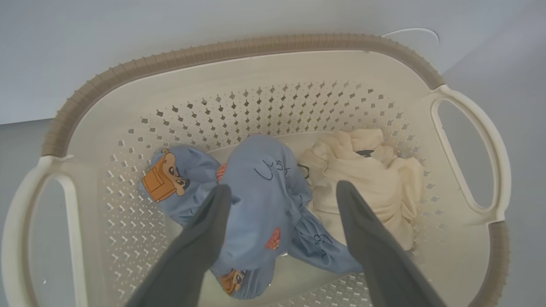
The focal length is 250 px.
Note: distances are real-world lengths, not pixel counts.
The Euclidean distance from the point at (x=146, y=110) to the point at (x=150, y=116) measures 0.8cm.
Weighing the point at (x=146, y=110) against the point at (x=292, y=161) for camera distance, the nearer is the point at (x=146, y=110).
Going straight from the point at (x=537, y=145) to the point at (x=486, y=301) covers 34.9cm.
The z-distance from the camera to the point at (x=150, y=116) is 21.2cm.
Comparing the point at (x=537, y=145) and the point at (x=404, y=79), the more distant object is the point at (x=537, y=145).
From the lens, the point at (x=486, y=301) is about 14.5cm away.
